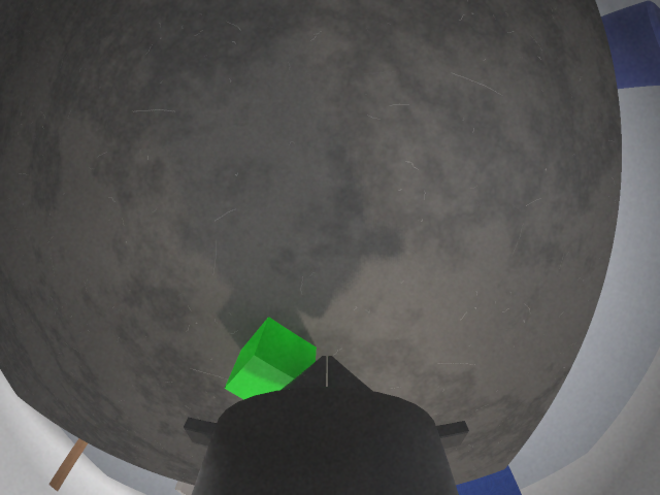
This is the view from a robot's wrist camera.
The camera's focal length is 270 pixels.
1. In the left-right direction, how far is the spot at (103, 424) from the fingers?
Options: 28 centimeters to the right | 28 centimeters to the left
28 centimeters to the left
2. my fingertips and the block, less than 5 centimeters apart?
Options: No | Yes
Yes
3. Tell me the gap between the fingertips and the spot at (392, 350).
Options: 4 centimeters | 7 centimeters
4 centimeters
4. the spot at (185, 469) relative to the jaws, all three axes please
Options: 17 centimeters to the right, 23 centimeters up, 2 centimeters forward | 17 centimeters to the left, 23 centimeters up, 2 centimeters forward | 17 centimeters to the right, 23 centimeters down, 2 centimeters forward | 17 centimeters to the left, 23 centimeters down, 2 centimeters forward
17 centimeters to the left, 23 centimeters down, 2 centimeters forward
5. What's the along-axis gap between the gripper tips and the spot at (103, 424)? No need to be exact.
2 centimeters
